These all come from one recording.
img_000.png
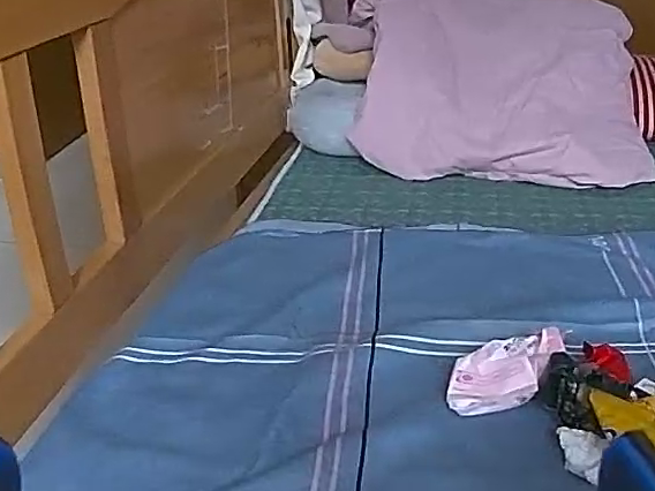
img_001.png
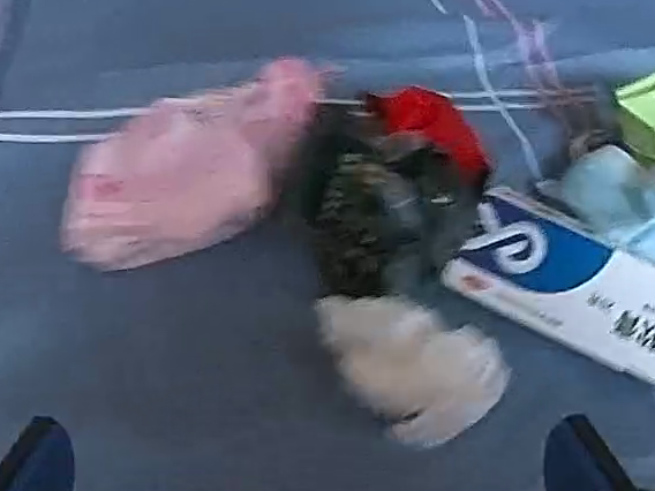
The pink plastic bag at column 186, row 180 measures 2.5 inches across.
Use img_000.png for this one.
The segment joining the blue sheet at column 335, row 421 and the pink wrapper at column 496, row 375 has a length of 5.8 inches.
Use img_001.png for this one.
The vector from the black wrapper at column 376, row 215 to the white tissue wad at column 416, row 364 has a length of 2.4 inches.
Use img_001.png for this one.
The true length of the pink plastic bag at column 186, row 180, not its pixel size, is 4.1 inches.
